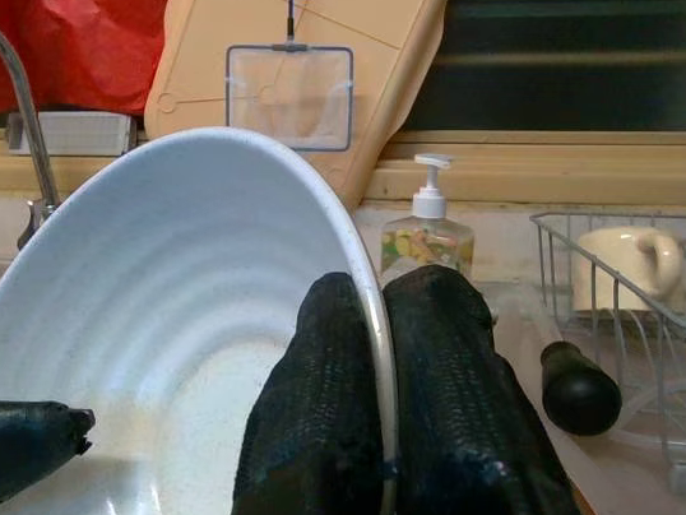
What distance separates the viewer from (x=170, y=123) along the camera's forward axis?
0.57 m

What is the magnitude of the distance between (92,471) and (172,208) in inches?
3.49

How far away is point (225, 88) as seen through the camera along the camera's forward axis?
513 millimetres

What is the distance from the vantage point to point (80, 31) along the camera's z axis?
23.63 inches

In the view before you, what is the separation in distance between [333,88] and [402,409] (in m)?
0.47

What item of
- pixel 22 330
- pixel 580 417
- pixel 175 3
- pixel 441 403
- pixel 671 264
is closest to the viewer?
pixel 441 403

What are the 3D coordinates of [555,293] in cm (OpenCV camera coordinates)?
(21.7, 3.7, 52.9)

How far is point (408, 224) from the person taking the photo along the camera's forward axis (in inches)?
17.72

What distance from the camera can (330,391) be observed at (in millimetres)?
63

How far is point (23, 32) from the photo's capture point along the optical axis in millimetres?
613

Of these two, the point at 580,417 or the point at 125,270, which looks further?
the point at 580,417

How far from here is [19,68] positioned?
52.7 cm

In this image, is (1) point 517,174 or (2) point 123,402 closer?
(2) point 123,402

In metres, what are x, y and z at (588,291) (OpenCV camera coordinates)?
(0.211, 0.029, 0.446)

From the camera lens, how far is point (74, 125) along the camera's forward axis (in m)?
0.63

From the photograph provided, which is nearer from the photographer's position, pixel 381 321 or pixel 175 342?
pixel 381 321

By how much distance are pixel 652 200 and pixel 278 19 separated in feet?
1.42

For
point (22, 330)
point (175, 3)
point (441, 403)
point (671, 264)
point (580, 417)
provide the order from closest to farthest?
1. point (441, 403)
2. point (22, 330)
3. point (580, 417)
4. point (671, 264)
5. point (175, 3)

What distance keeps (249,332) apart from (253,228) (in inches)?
1.33

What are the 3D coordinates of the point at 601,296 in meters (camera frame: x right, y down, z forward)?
(0.215, 0.032, 0.432)

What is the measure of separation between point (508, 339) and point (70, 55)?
599mm

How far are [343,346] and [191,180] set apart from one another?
98 millimetres

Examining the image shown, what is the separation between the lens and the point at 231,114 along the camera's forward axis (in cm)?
51.4
